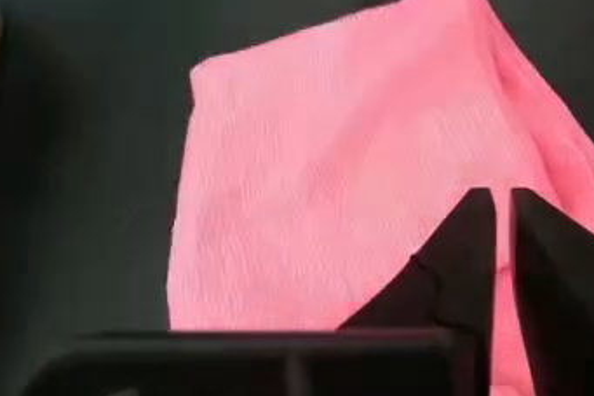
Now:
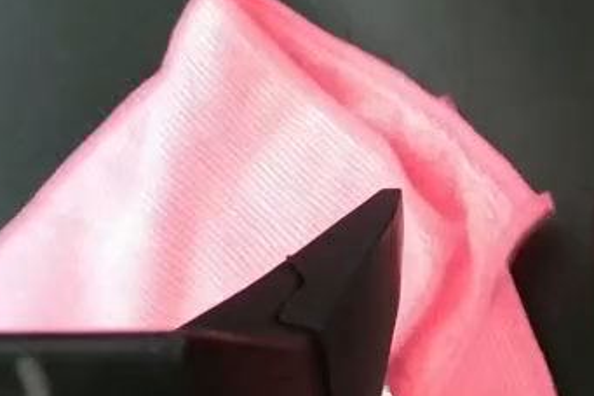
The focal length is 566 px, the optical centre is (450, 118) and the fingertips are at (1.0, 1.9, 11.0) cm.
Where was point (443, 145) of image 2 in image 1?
[578, 162]
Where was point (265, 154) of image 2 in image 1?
[447, 102]
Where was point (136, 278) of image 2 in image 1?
[310, 166]
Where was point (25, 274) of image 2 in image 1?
[236, 96]
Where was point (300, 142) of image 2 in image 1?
[474, 108]
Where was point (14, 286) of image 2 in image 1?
[226, 107]
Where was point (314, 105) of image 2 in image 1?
[490, 87]
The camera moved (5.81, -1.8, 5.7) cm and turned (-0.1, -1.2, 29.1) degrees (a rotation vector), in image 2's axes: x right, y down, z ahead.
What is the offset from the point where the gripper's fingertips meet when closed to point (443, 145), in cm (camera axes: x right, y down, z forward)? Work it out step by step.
In image 1: (578, 162)
Lens distortion: small
With the camera's turn undone = (578, 162) rotated by (0.1, 1.2, -29.1) degrees = (595, 90)
Parallax in x = 595 - 443 = 152 px
Pixels from centre = 595 - 450 = 145 px
Depth = (focal length * move right - pixels from centre * move ahead) / parallax = (566 * 5.81 - 145 * 5.7) / 152 = (3288.46 - 826.5) / 152 = 2461.96 / 152 = 16.2 cm
Right of the camera = (x - centre x) * depth / focal length = (443 - 450) * 16.2 / 566 = -0.2 cm
Down from the camera = (y - centre y) * depth / focal length = (145 - 118) * 16.2 / 566 = 0.8 cm
From the fingertips = (right, down, depth) - fingertips = (-0.2, 0.8, 16.2) - (1.0, 1.9, 11.0) = (-1.2, -1.1, 5.2) cm
Would the fingertips close on that exact spot? no
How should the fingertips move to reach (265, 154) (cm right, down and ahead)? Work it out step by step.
In image 1: (447, 102)
Lens distortion: small
With the camera's turn undone = (447, 102) rotated by (0.1, 1.2, -29.1) degrees = (451, 102)
Parallax in x = 451 - 265 = 186 px
Pixels from centre = 451 - 450 = 1 px
Depth = (focal length * move right - pixels from centre * move ahead) / parallax = (566 * 5.81 - 1 * 5.7) / 186 = (3288.46 - 5.7) / 186 = 3282.76 / 186 = 17.6 cm
Right of the camera = (x - centre x) * depth / focal length = (265 - 450) * 17.6 / 566 = -5.8 cm
Down from the camera = (y - centre y) * depth / focal length = (154 - 118) * 17.6 / 566 = 1.1 cm
From the fingertips = (right, down, depth) - fingertips = (-5.8, 1.1, 17.6) - (1.0, 1.9, 11.0) = (-6.8, -0.8, 6.6) cm
Would the fingertips close on that exact spot? no
